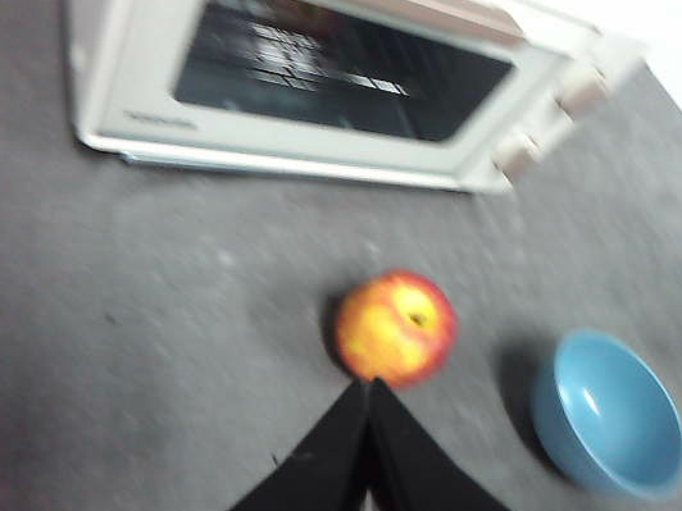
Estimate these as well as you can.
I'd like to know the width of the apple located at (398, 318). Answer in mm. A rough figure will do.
roughly 79 mm
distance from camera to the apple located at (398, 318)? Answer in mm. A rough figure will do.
roughly 357 mm
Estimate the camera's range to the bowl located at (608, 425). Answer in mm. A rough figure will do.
roughly 471 mm
